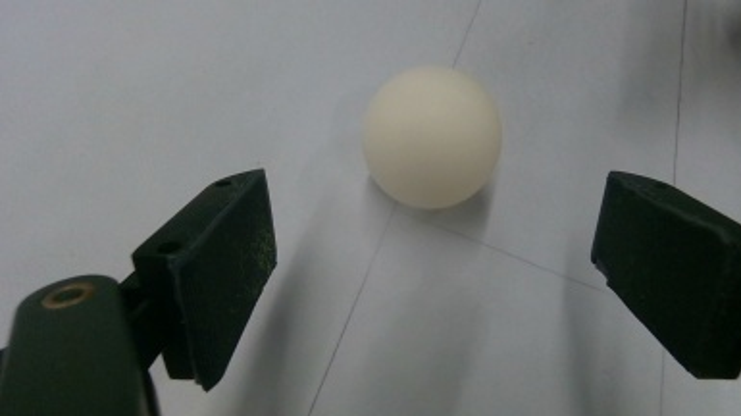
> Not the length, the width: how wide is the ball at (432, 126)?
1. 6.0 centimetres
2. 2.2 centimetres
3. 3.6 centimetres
3
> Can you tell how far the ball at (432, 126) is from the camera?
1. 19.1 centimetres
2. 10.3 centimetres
2
